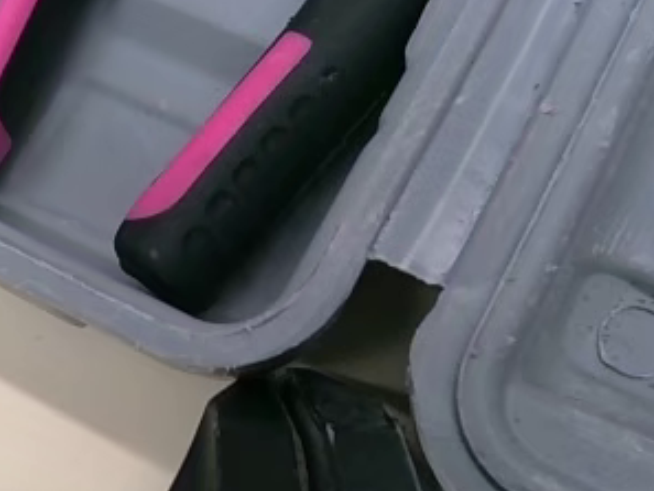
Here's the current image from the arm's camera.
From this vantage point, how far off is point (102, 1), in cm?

11.0 centimetres

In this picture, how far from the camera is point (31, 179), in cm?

10.4 centimetres

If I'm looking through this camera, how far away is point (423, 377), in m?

0.079 metres

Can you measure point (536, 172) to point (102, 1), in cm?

5.9 centimetres

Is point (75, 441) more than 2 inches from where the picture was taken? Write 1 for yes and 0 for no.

1

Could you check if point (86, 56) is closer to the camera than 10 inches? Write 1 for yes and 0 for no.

1

